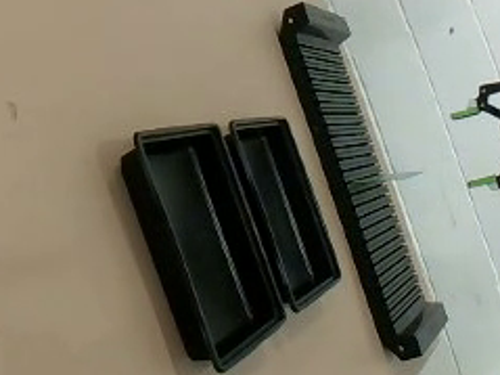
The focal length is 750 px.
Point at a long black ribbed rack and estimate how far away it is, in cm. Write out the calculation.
Location: (408, 321)
Edges: (303, 5), (422, 352)
Size in the image = √((422 - 303)² + (352 - 5)²) = 367 px
True size ≈ 47.9 cm
Depth = focal length × true size / size in the image = 750 × 47.9 / 367 = 97.9 cm
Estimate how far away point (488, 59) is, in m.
2.017
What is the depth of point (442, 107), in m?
2.089
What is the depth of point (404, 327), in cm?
96.5
